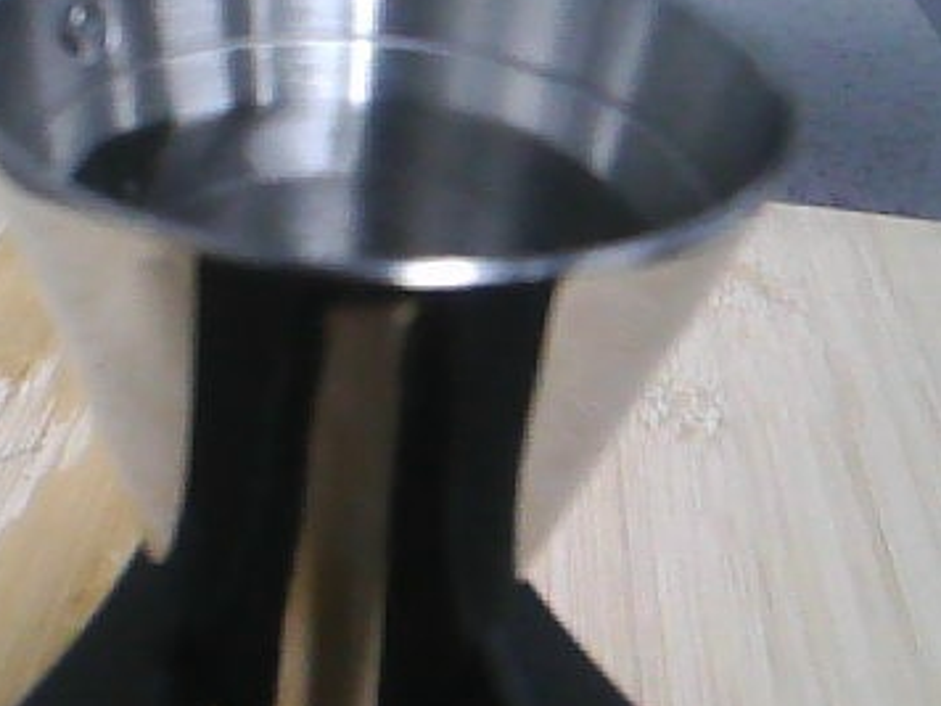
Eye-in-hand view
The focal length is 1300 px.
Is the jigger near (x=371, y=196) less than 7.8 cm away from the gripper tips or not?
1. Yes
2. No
1.

